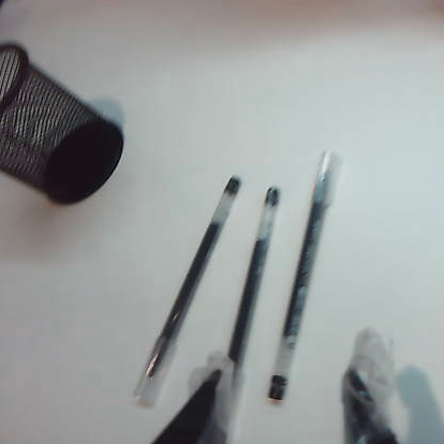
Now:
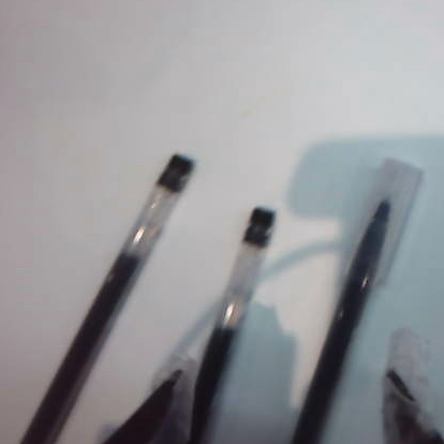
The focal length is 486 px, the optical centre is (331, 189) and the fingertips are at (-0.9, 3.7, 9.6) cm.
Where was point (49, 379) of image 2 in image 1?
[175, 297]
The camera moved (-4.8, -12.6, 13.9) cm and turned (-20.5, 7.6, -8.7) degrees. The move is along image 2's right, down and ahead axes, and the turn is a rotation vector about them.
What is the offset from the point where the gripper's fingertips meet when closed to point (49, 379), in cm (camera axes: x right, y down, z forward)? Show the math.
In image 1: (175, 297)
Lens distortion: small
Without the rotation = (175, 297) rotated by (20.5, -7.6, 8.7) degrees = (99, 91)
Disparity in y = 91 − 379 = -288 px
Pixels from centre = 91 − 189 = -98 px
Depth = (focal length × move down − pixels from centre × move ahead) ÷ disparity = (486 × (-12.6) − (-98) × 13.9) ÷ (-288) = (-6123.6 − (-1362.2)) ÷ (-288) = -4761.4 ÷ (-288) = 16.5 cm
Right of the camera = (x − centre x) × depth ÷ focal length = (49 − 331) × 16.5 ÷ 486 = -9.6 cm
Down from the camera = (y − centre y) × depth ÷ focal length = (379 − 189) × 16.5 ÷ 486 = 6.5 cm
Offset = (right, down, depth) − fingertips = (-9.6, 6.5, 16.5) − (-0.9, 3.7, 9.6) = (-8.7, 2.8, 6.9) cm
Between the fingers? no
